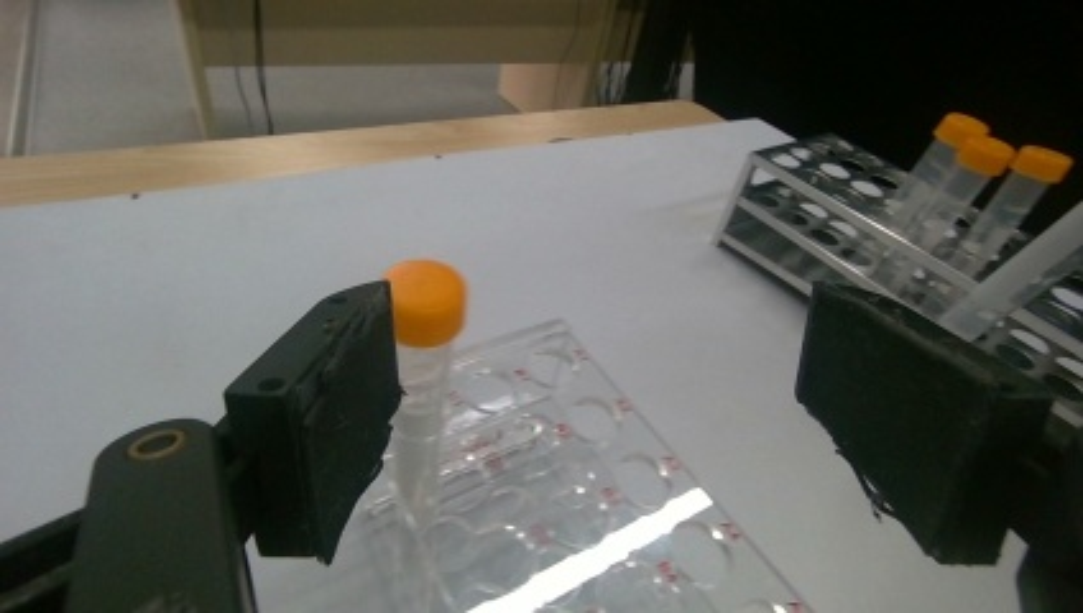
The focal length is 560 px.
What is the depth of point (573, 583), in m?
0.136
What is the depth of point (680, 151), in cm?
52.1
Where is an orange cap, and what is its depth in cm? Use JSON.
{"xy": [427, 282], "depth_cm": 13.1}
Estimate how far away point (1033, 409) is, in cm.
6.4
